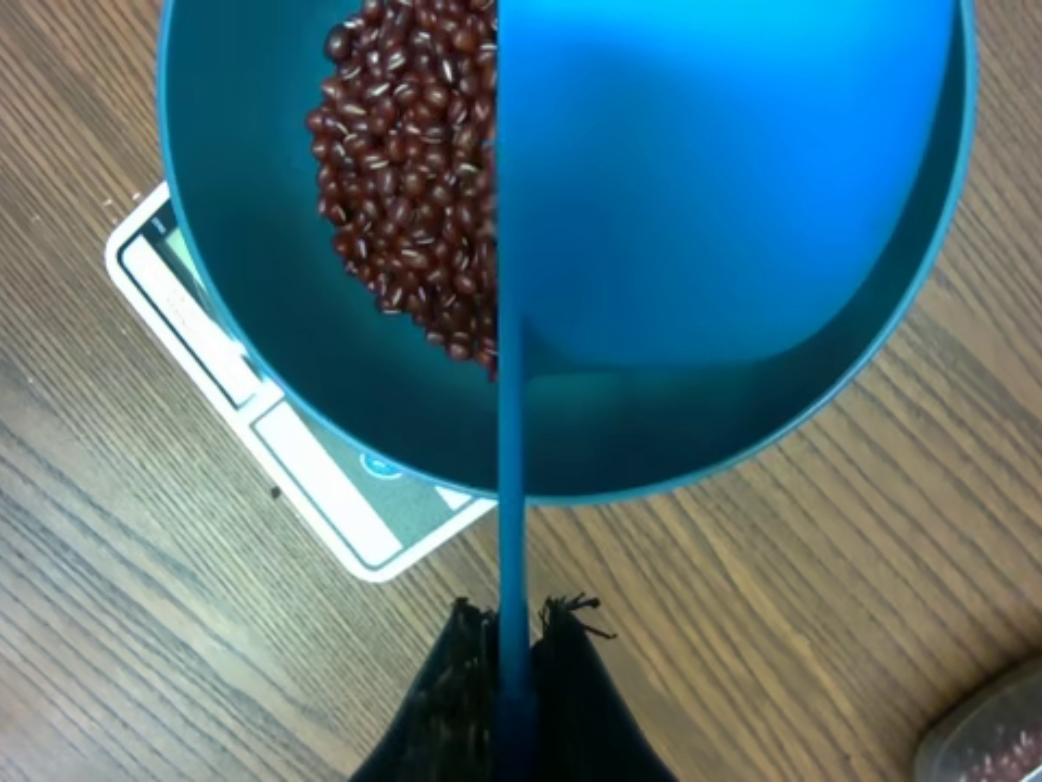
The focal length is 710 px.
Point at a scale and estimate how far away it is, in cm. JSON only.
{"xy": [383, 518], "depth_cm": 24.3}
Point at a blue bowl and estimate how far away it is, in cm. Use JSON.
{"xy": [634, 433], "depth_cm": 17.5}
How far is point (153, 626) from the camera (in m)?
0.270
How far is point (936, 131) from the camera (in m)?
0.147
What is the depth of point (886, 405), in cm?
24.8
